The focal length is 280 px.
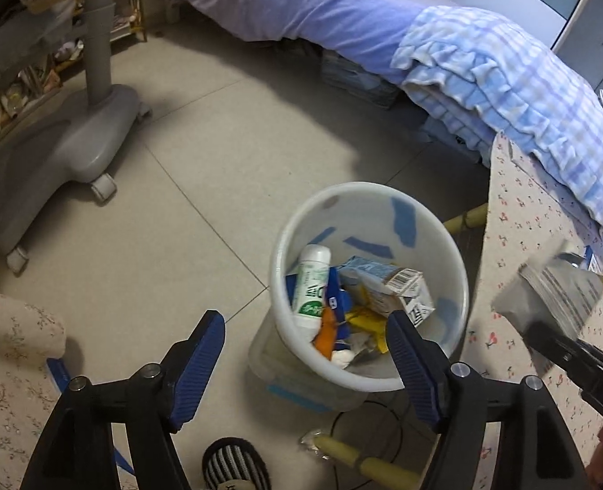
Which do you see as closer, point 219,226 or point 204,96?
point 219,226

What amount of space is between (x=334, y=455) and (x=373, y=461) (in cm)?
9.1

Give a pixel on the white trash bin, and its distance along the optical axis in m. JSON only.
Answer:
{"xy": [364, 216], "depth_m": 0.303}

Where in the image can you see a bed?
(315, 2)

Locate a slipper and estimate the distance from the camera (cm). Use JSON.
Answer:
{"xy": [235, 466], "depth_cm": 34.7}

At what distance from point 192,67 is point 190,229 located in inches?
28.93

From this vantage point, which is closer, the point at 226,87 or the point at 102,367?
the point at 102,367

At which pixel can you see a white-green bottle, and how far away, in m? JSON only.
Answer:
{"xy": [311, 286], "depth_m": 0.306}

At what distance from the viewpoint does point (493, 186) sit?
11.97 inches

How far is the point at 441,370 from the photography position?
72mm

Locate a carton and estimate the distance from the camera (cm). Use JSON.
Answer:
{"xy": [398, 288], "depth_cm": 24.2}

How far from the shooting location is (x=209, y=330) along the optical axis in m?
0.10

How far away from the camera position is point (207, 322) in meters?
0.10

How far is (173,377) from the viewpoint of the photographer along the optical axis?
0.229ft

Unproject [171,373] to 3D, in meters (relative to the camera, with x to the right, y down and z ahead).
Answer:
(-0.040, 0.039, 0.071)

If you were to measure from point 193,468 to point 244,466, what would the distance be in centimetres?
10.8

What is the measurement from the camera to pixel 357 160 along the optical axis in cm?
72.9

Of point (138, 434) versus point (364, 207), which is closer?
point (138, 434)

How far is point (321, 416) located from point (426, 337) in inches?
11.96

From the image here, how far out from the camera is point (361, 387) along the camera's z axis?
18.9 centimetres

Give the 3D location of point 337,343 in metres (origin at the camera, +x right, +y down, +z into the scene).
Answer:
(0.043, 0.119, 0.315)

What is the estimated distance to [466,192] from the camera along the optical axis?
76.0 centimetres
